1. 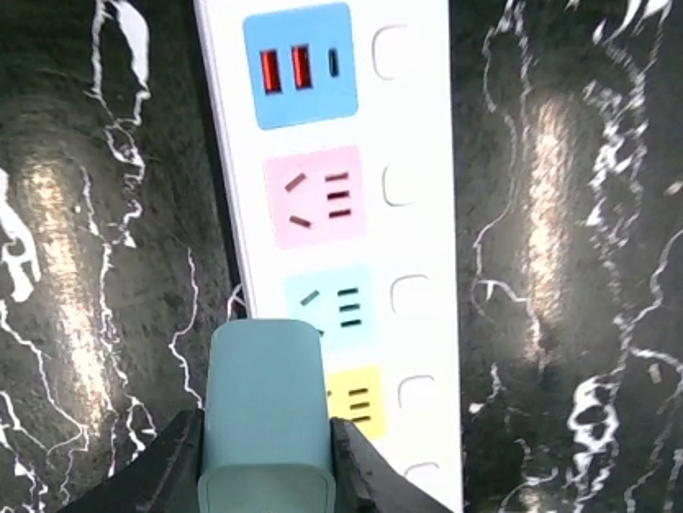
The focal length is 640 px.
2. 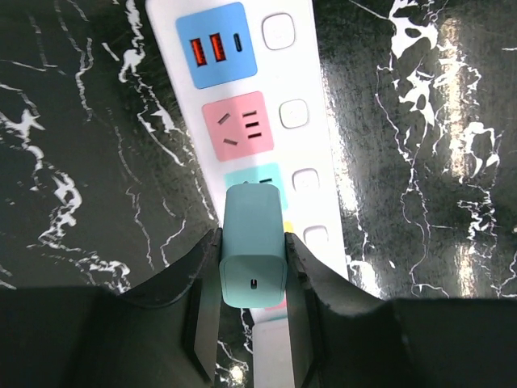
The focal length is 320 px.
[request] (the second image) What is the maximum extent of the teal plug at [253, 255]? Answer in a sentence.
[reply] It comes to about 0.056 metres.
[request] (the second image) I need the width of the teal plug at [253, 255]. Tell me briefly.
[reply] Looks like 0.025 metres.
